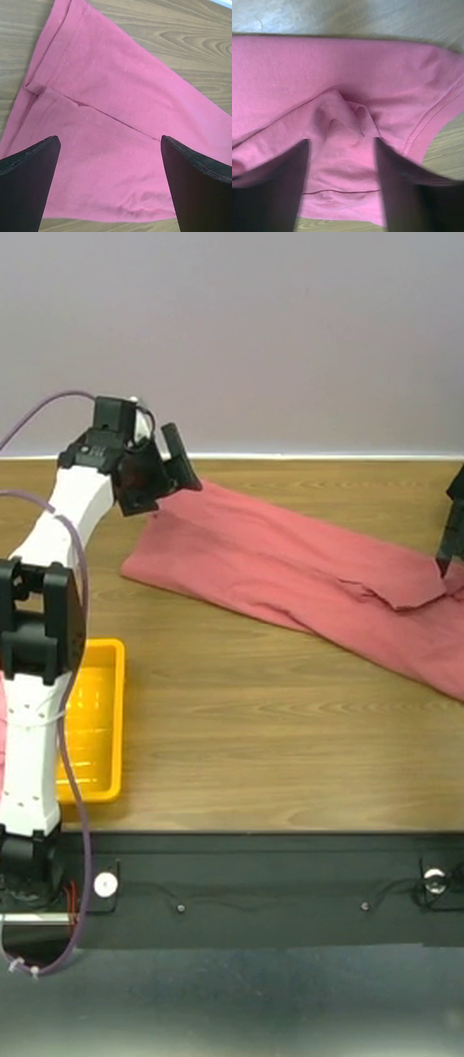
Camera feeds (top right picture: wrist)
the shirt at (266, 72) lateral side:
left
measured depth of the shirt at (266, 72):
17.1cm
